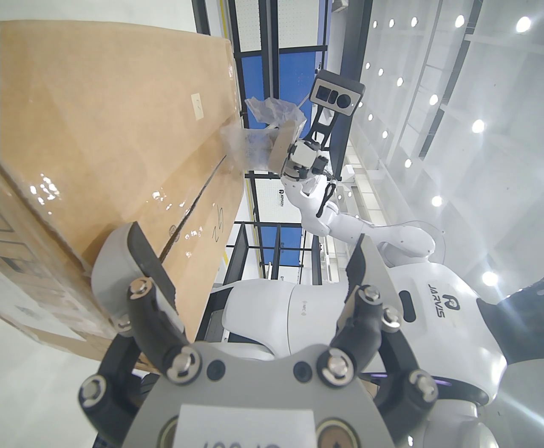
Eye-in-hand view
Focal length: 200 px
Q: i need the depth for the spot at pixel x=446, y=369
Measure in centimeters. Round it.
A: The spot at pixel x=446, y=369 sits about 33 cm away.
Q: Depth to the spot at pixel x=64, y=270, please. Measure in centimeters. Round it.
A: It's roughly 8 cm from the lens.
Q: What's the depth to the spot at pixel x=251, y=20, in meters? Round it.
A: 2.15 m.
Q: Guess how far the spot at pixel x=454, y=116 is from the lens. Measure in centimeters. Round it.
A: Approximately 365 cm.
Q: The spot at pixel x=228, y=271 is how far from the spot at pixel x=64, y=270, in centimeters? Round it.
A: It comes to 157 cm.
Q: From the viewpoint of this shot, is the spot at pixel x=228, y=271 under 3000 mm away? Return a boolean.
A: true
